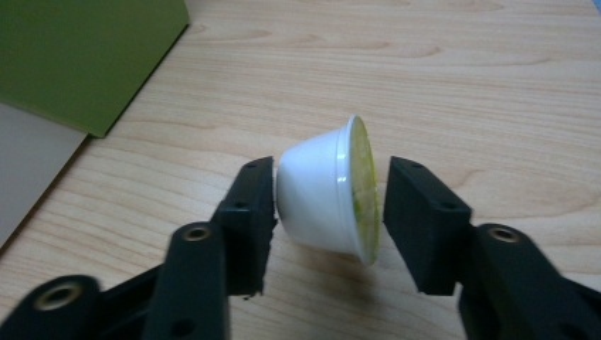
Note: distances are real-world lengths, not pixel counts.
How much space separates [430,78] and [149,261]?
0.176 m

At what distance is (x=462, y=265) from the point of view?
71mm

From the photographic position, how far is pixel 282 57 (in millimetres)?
203

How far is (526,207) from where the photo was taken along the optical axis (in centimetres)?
13.1

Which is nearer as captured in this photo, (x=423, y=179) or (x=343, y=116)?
(x=423, y=179)

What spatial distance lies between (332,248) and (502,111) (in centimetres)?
13.6

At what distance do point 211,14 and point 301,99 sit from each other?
0.125m

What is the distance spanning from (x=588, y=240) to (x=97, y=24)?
0.240 metres

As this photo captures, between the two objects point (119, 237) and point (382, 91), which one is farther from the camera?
point (382, 91)

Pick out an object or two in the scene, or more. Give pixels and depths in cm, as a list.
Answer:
- counter [455,78]: 18.1 cm

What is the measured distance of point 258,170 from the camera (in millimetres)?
90

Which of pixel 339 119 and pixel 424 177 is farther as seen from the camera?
pixel 339 119

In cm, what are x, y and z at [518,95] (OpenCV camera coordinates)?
(12.2, -4.1, 17.1)

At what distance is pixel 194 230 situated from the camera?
0.069 metres

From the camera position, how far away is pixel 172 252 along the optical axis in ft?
0.201

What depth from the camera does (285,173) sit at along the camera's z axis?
9.1 cm

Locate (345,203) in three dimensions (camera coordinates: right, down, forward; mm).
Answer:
(12, 9, 81)

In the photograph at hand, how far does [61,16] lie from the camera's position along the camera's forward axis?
0.134m
